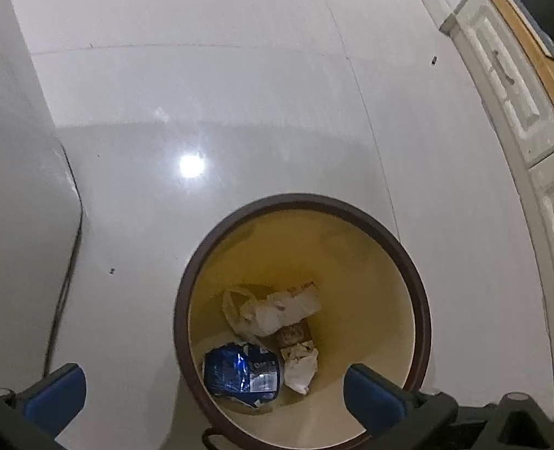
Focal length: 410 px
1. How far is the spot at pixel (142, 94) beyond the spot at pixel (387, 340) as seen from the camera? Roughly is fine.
260 mm
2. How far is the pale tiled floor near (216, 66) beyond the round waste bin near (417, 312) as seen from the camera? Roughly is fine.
367 mm
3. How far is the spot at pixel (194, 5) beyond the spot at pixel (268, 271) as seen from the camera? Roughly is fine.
265 mm
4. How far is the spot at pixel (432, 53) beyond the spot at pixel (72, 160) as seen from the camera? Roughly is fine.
385 mm
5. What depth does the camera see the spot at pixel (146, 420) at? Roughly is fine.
509 mm
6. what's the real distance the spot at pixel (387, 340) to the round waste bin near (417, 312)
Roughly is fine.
59 mm
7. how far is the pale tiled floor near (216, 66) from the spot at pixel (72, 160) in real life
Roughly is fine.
339 mm
